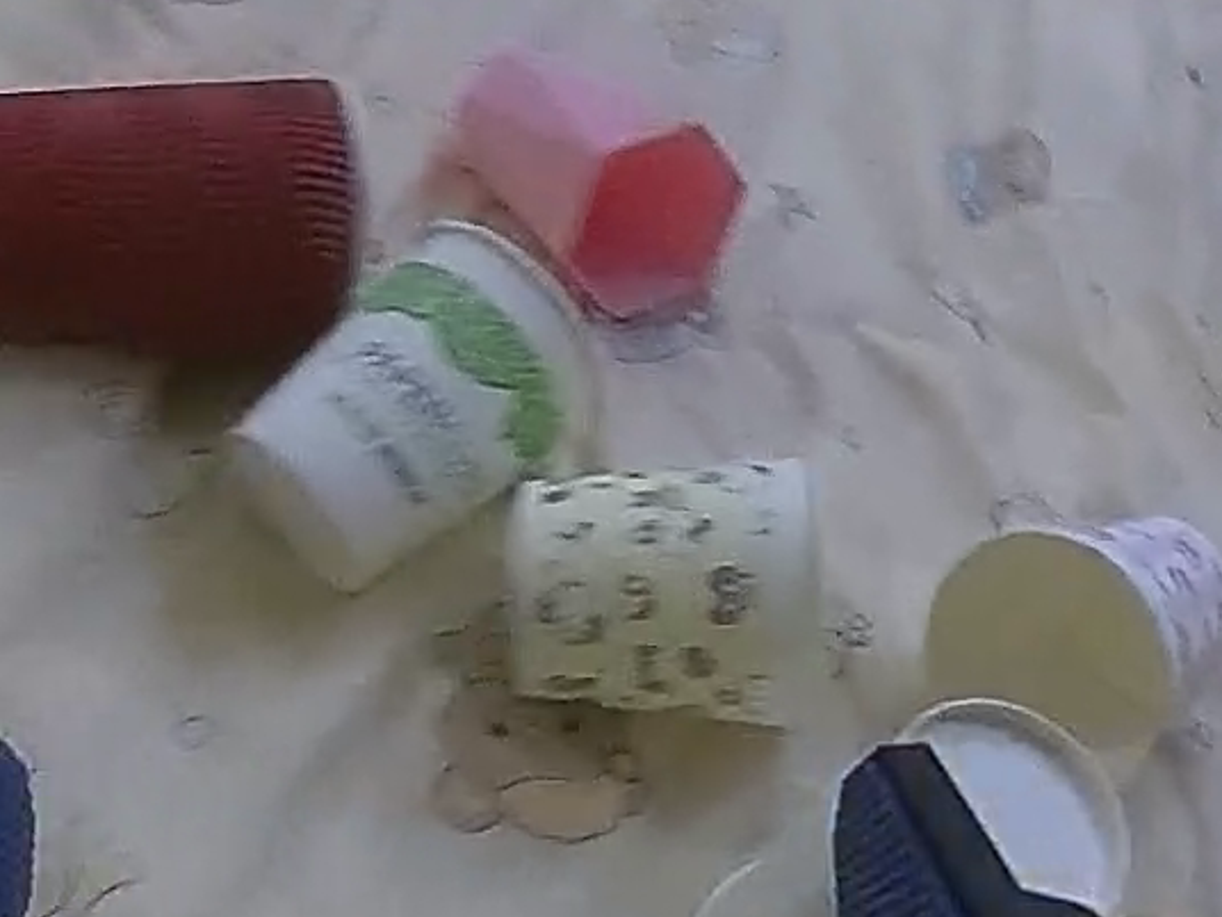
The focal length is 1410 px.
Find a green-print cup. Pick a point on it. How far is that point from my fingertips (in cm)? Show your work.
Where the fingertips would meet: pixel (425, 765), depth ≈ 13.1 cm
Green-print cup: pixel (657, 589), depth ≈ 31.1 cm
Forward = object depth − fingertip depth = 31.1 − 13.1 = 18.0 cm
Right of the fingertips ≈ 5.2 cm
Down from the fingertips ≈ 0.8 cm
Distance = √(forward² + right² + down²) = √(18.0² + 5.2² + 0.8²) = 18.8 cm
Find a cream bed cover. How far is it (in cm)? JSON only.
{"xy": [1104, 78], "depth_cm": 55.2}
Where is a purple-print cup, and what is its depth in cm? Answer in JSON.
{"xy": [1095, 621], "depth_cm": 30.1}
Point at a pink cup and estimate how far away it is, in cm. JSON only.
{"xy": [618, 176], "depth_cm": 42.2}
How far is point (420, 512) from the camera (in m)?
0.35
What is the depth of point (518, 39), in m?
0.56
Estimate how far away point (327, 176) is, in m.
0.37
